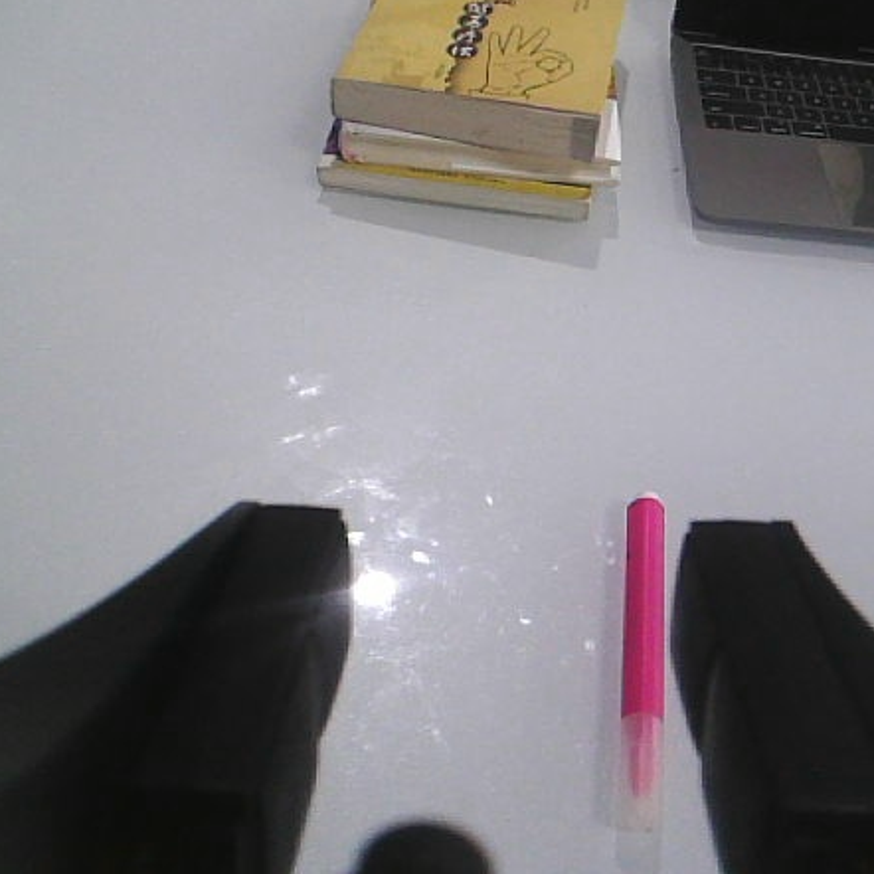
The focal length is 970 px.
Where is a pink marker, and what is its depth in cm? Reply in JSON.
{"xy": [647, 517], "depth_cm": 40.0}
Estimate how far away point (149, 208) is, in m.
0.525
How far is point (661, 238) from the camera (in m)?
0.555
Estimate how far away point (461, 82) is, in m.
0.524
